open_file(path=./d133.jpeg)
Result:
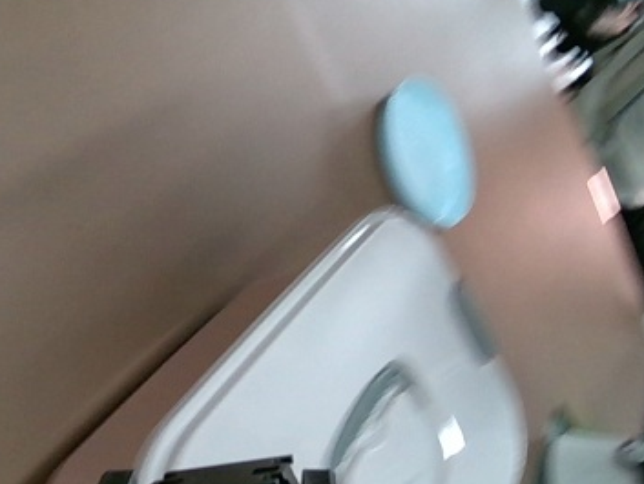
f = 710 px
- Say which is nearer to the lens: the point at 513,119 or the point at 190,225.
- The point at 190,225
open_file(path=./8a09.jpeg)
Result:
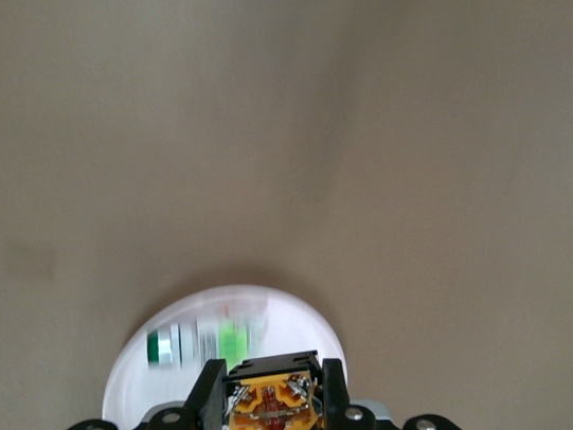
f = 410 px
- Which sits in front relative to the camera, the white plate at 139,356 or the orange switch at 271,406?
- The orange switch
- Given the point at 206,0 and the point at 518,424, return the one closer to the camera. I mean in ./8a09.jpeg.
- The point at 206,0
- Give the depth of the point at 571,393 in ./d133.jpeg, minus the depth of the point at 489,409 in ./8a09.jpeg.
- 72.4 cm
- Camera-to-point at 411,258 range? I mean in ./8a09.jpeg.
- 34.9 cm
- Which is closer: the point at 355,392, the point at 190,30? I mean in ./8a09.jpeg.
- The point at 190,30
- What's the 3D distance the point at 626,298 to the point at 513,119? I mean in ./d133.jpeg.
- 51.7 cm
